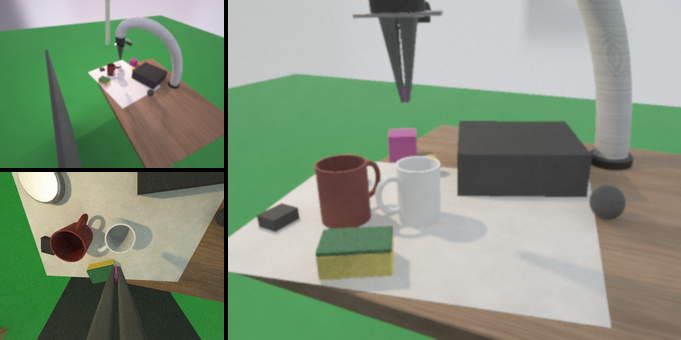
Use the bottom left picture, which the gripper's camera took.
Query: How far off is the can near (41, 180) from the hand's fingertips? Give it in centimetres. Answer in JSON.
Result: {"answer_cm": 24.8}
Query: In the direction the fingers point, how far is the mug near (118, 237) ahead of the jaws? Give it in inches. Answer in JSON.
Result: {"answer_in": 7.3}
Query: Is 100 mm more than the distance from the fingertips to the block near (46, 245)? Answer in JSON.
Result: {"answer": false}
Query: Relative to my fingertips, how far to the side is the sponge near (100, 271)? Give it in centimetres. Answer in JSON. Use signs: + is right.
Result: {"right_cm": -5.0}
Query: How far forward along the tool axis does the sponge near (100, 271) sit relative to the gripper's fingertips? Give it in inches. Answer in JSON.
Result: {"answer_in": 5.6}
